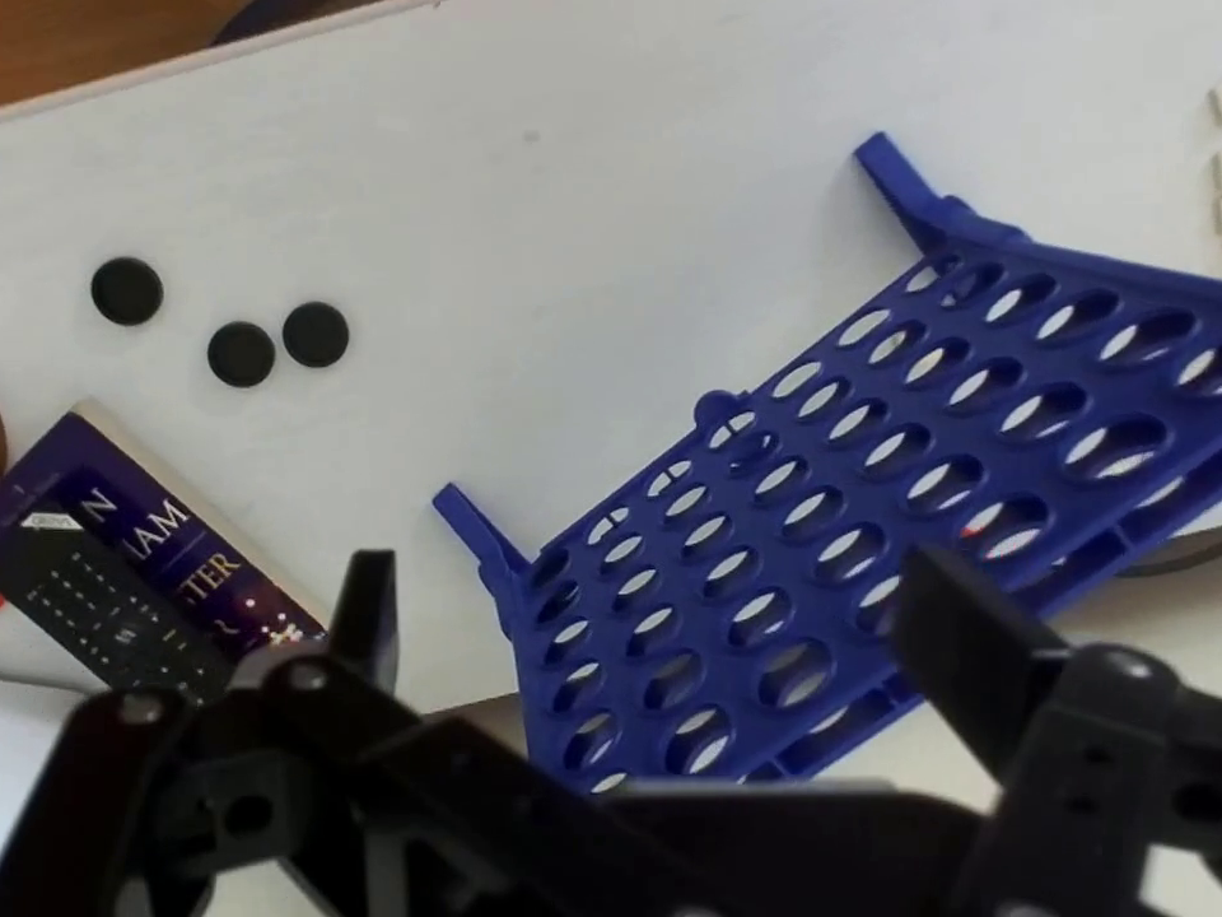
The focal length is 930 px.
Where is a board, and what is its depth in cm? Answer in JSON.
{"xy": [880, 497], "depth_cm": 30.2}
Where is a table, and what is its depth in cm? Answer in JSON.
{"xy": [546, 282], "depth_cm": 45.3}
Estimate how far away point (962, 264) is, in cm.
38.0
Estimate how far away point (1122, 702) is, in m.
0.109
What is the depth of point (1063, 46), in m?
0.423
